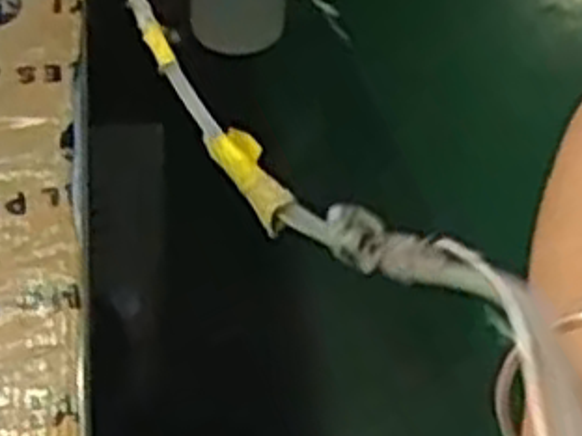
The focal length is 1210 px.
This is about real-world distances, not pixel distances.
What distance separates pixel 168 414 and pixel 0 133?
792mm

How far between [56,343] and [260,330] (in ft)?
2.76

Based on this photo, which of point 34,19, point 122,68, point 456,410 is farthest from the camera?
point 456,410

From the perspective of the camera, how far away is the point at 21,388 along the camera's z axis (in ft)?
1.45

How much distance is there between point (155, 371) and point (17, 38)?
717 millimetres

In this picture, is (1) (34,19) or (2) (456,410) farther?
(2) (456,410)

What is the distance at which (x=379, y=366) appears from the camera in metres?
1.38

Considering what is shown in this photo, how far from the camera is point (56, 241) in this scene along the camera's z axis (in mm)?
494

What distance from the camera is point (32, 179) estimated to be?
0.52 meters

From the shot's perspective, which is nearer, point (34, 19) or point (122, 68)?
point (34, 19)

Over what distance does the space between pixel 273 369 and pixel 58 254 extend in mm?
852

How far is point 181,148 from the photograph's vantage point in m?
1.10

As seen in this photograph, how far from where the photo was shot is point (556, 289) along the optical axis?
1.124 ft

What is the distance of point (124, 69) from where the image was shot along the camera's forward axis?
828 millimetres

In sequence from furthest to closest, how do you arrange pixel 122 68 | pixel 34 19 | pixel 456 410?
pixel 456 410 → pixel 122 68 → pixel 34 19

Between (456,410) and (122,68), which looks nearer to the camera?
(122,68)

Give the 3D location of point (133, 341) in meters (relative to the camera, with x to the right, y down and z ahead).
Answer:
(-0.162, 0.128, 1.232)

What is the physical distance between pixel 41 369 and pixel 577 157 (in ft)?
0.68

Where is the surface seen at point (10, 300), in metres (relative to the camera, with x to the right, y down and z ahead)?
(-0.112, 0.033, 0.472)

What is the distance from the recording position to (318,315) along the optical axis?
1323mm

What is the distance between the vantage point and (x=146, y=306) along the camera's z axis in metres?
1.21

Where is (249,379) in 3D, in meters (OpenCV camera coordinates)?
(-0.046, 0.177, 1.318)

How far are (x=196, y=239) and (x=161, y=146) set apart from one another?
14.3 cm
